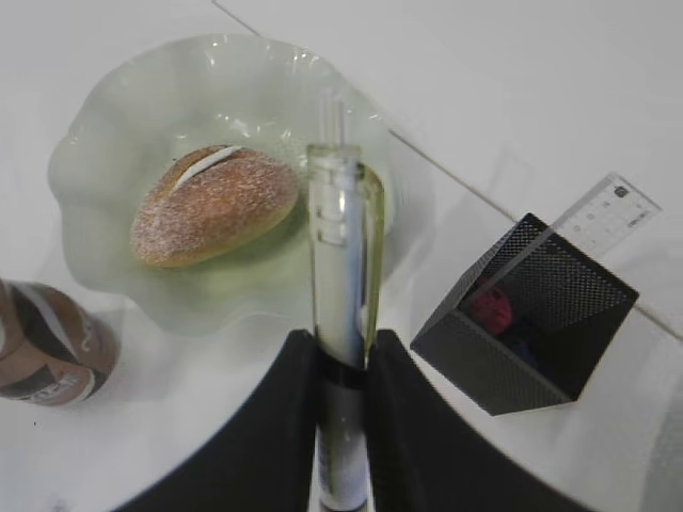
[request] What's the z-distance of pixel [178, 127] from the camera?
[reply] 39.3 cm
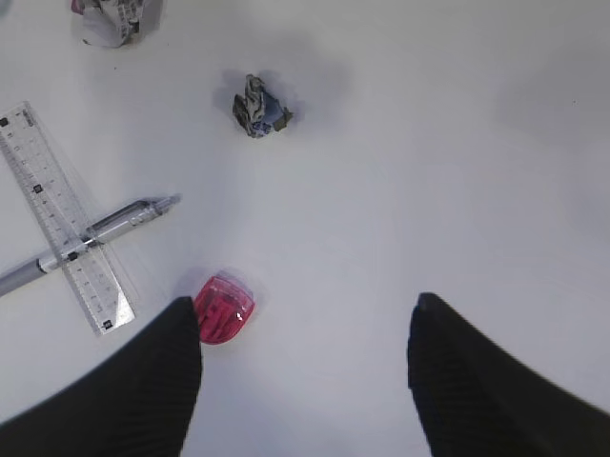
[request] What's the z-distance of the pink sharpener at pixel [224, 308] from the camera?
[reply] 31.1 cm
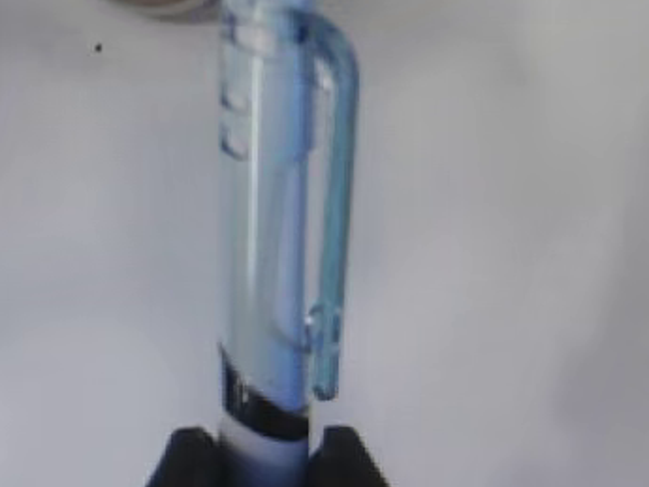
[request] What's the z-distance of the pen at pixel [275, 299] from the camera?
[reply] 10.3 cm
